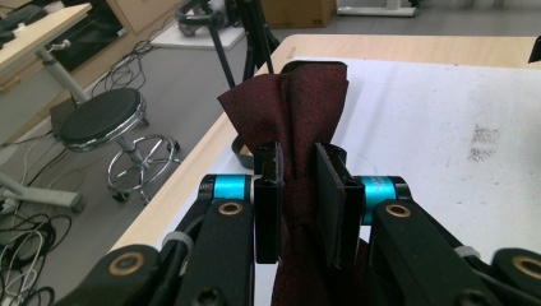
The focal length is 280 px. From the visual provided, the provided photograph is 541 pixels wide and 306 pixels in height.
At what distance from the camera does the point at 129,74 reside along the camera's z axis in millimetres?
2180

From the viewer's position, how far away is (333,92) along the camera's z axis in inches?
5.05

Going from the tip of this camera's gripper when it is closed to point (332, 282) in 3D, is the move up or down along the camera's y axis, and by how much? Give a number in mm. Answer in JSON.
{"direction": "down", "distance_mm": 35}

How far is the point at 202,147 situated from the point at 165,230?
143 millimetres

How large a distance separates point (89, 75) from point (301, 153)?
260.0 cm

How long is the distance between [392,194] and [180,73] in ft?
6.928

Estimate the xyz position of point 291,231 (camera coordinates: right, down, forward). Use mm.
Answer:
(8, 29, 103)

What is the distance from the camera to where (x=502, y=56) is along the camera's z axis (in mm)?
399

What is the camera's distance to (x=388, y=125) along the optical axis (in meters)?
0.346

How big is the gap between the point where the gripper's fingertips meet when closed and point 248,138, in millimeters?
30

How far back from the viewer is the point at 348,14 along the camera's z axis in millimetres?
1914

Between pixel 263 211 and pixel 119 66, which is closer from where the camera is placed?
pixel 263 211

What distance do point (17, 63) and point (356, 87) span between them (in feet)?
3.975

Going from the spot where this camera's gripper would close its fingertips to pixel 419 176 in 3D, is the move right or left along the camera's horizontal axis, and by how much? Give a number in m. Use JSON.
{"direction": "right", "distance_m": 0.146}

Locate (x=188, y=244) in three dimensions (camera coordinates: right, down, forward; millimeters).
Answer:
(-20, 22, 67)

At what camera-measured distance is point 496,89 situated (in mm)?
341

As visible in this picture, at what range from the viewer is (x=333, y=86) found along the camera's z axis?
129 millimetres

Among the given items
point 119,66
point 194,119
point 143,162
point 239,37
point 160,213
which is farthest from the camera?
point 119,66

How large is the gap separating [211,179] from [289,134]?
1.81 inches

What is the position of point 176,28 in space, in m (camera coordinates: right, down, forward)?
(-0.848, -1.125, 2.489)

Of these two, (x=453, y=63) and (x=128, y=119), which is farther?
(x=128, y=119)

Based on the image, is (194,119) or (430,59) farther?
(194,119)

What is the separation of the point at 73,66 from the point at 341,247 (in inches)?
103.33

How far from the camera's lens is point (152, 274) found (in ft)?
0.178

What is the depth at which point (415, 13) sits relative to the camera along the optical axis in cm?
171.1

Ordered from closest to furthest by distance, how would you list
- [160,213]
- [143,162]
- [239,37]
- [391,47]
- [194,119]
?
1. [160,213]
2. [391,47]
3. [143,162]
4. [194,119]
5. [239,37]

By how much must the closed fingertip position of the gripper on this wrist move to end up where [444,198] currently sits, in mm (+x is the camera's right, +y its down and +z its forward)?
(160, 37, 155)
